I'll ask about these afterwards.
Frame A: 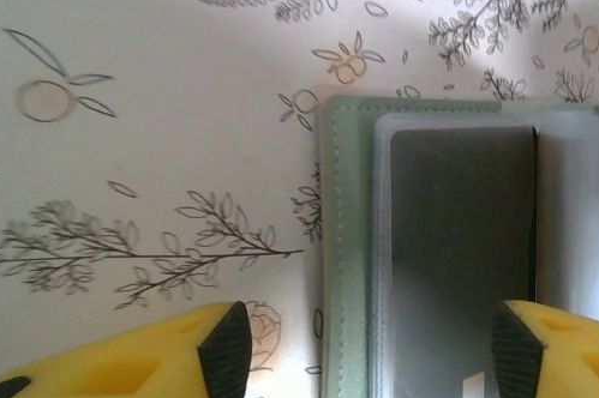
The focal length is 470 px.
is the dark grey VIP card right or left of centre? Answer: right
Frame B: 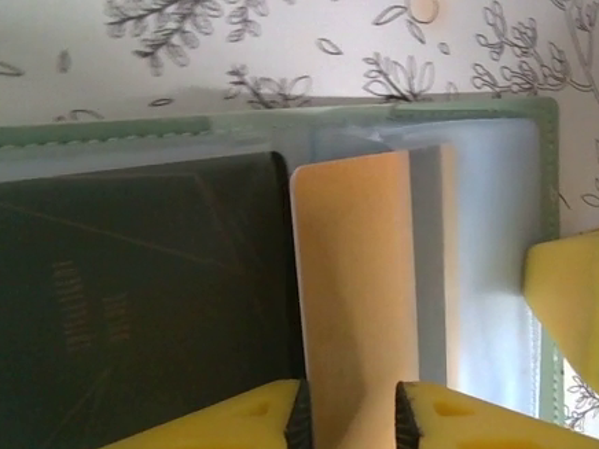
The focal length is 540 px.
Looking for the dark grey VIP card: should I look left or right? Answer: left
